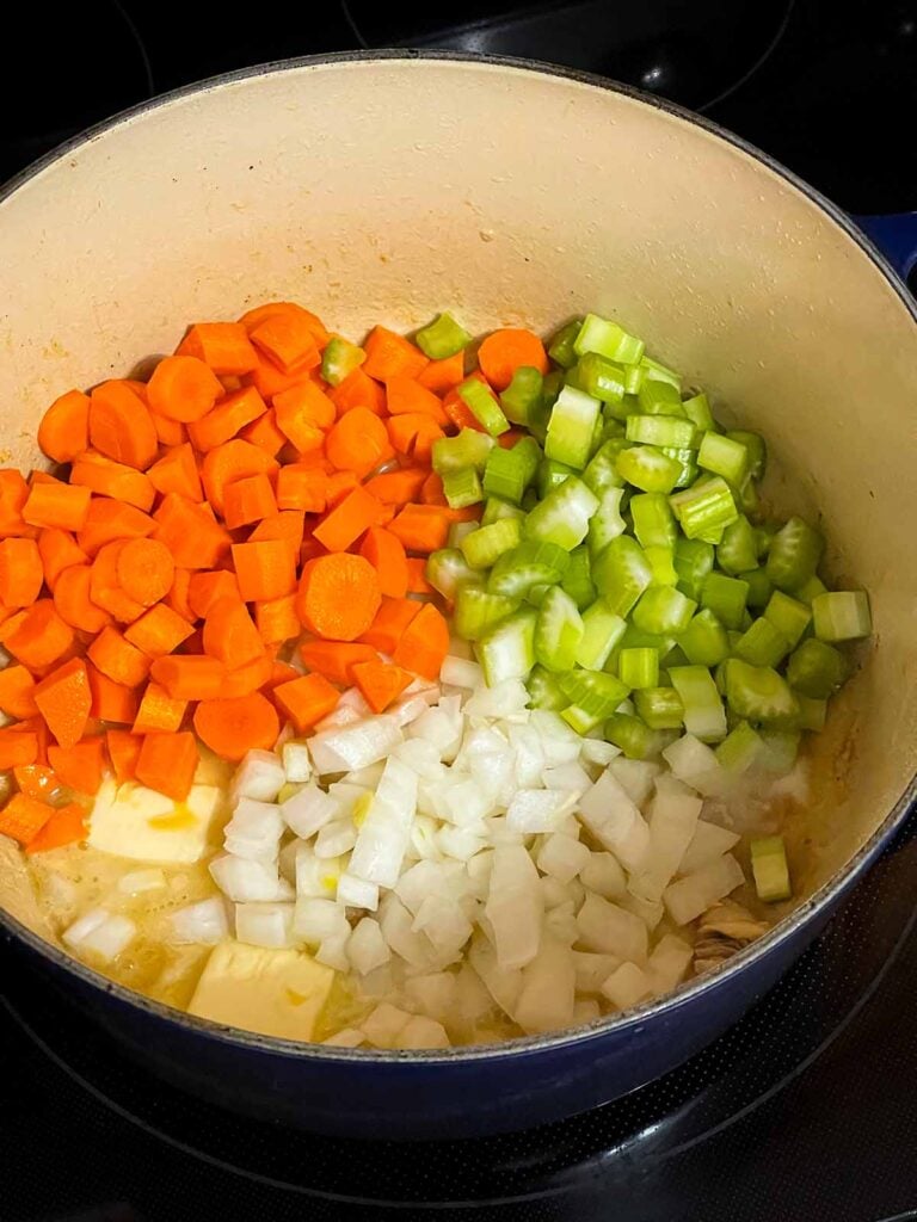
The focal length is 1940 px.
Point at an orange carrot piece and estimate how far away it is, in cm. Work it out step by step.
Position in the image: (65, 702)
Endpoints: (63, 746), (71, 658)
Span in the image = √((71 - 63)² + (746 - 658)²) = 88 px
True span ≈ 2.2 cm
Depth = focal length × true span / span in the image = 1940 × 2.2 / 88 = 48.5 cm
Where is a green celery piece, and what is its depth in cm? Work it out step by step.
Position in the image: (558, 630)
Endpoints: (557, 670), (558, 586)
Span in the image = √((558 - 557)² + (670 - 586)²) = 84 px
True span ≈ 2.2 cm
Depth = focal length × true span / span in the image = 1940 × 2.2 / 84 = 50.8 cm
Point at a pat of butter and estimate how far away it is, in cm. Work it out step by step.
Position in the image: (262, 989)
Endpoints: (197, 982), (326, 998)
Span in the image = √((326 - 197)² + (998 - 982)²) = 130 px
True span ≈ 3.1 cm
Depth = focal length × true span / span in the image = 1940 × 3.1 / 130 = 46.3 cm
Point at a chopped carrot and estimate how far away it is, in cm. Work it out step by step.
Position in the image: (338, 597)
Endpoints: (324, 637), (351, 555)
Span in the image = √((351 - 324)² + (637 - 555)²) = 86 px
True span ≈ 2.3 cm
Depth = focal length × true span / span in the image = 1940 × 2.3 / 86 = 51.9 cm
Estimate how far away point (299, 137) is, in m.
0.511
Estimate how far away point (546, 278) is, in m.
0.543
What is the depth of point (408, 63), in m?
0.494
